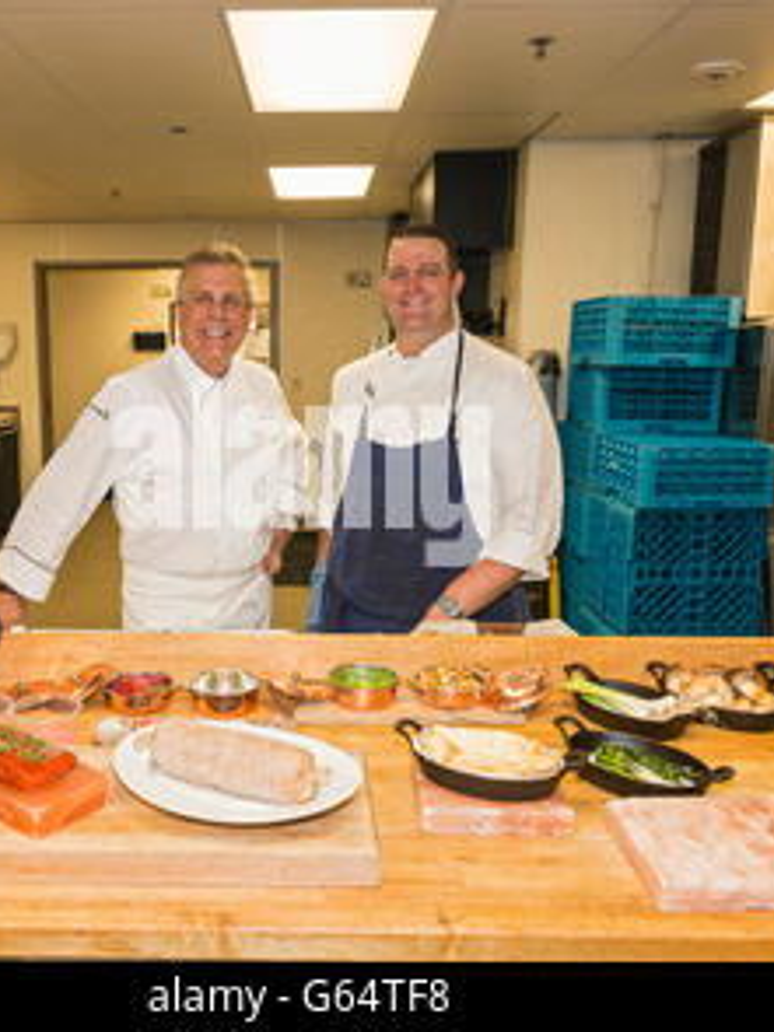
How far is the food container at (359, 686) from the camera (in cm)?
141.1
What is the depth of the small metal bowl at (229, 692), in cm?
136.1
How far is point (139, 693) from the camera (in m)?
1.396
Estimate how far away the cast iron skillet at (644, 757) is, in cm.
118.8
